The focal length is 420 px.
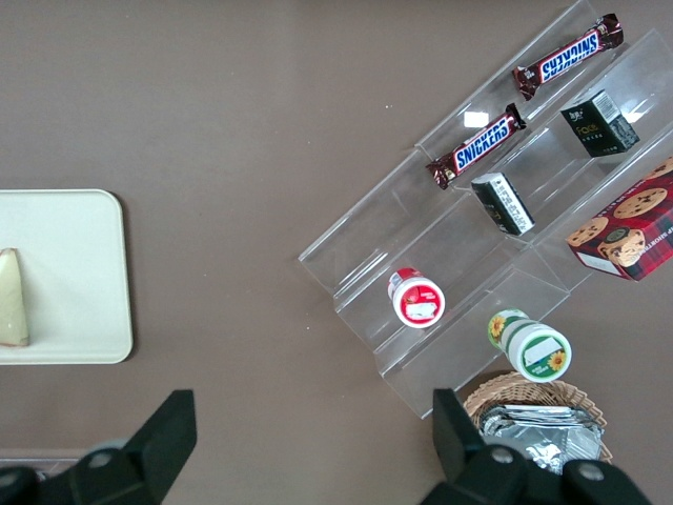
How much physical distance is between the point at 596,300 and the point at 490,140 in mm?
294

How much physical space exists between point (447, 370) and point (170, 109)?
51.1 cm

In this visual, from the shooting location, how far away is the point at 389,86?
22.40 inches

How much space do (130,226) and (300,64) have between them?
0.33 m

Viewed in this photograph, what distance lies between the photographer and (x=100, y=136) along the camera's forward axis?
58.2cm

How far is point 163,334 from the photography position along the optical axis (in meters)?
0.62

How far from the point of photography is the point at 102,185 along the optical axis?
591mm

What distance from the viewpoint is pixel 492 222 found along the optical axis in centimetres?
59.0

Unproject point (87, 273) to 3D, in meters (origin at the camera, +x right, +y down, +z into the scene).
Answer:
(-0.371, 0.034, 0.610)

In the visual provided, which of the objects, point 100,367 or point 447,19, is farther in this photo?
point 100,367

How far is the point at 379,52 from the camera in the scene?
562 mm

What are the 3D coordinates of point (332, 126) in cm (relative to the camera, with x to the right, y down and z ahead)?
(-1.4, -17.0, 57.6)

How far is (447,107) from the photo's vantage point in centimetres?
57.2

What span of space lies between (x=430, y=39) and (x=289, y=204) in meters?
0.29

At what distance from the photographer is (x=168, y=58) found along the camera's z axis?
1.855 ft

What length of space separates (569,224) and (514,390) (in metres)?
0.28

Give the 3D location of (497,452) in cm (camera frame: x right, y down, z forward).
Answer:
(3.7, 4.9, 10.0)

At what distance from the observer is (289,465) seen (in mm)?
653

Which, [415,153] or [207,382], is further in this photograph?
[207,382]

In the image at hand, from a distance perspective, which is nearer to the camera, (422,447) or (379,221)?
(379,221)

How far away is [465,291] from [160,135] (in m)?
0.48
